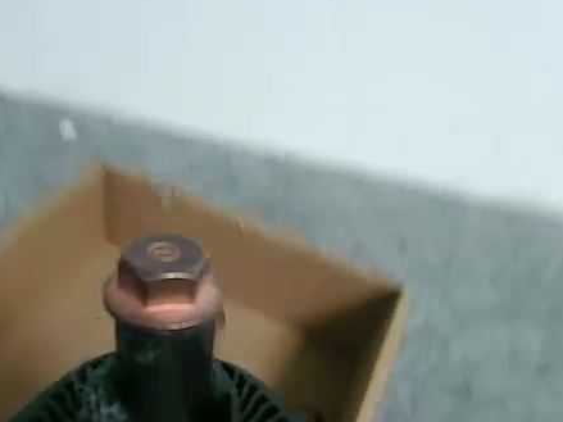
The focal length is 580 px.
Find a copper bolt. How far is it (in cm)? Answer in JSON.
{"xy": [160, 289], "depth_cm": 9.3}
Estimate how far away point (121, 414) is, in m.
0.105
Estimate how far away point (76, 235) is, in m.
0.272
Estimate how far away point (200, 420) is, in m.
0.108
